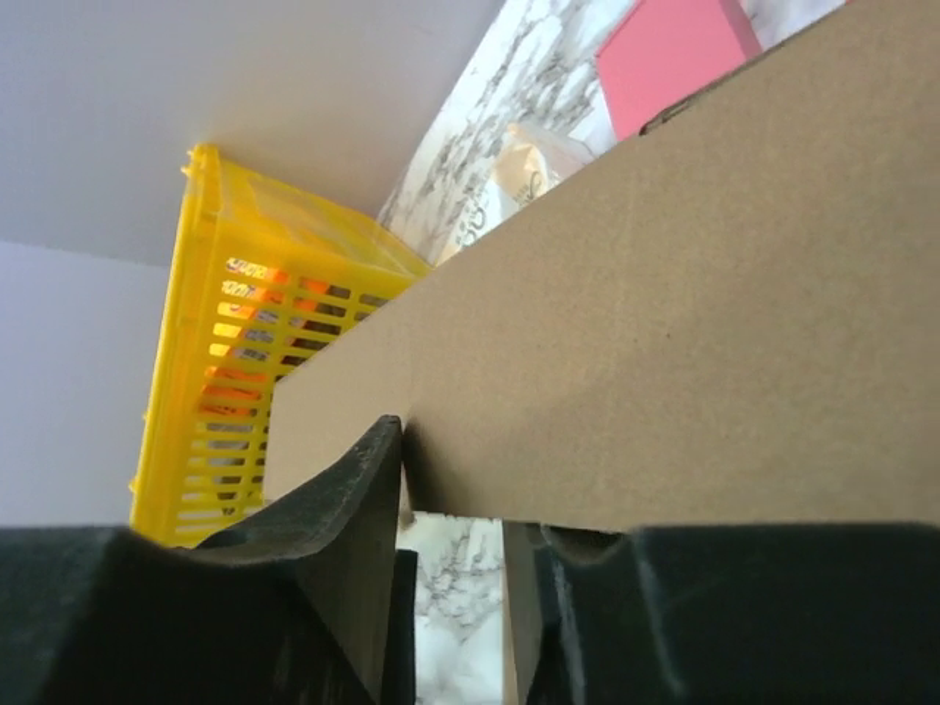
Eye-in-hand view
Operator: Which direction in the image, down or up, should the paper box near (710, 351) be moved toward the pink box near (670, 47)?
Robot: up
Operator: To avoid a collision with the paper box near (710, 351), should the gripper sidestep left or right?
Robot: left
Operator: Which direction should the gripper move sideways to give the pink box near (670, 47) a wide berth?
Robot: left
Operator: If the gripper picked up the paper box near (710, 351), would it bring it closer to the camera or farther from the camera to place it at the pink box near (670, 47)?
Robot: farther
